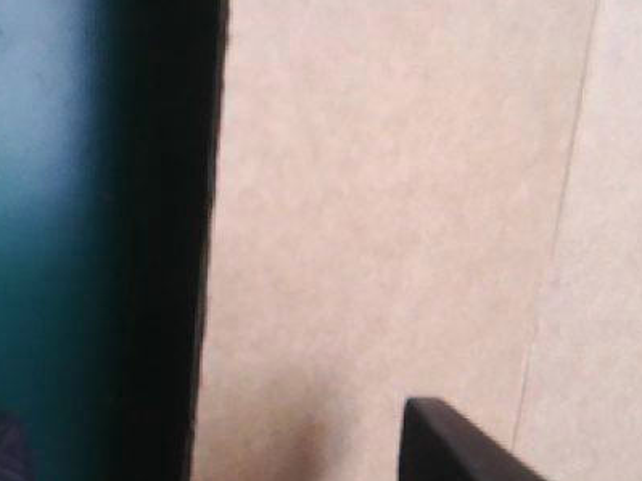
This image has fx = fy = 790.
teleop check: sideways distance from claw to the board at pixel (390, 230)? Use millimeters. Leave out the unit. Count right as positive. +30
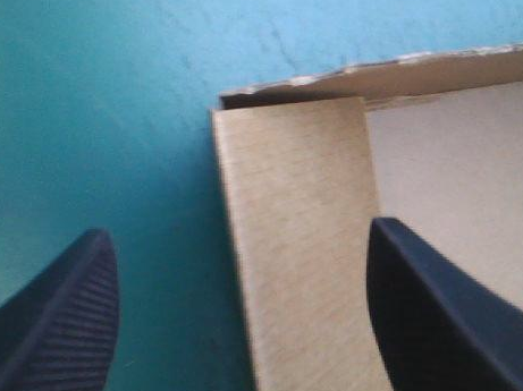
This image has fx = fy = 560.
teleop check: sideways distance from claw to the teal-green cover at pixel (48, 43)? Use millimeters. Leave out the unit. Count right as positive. -95
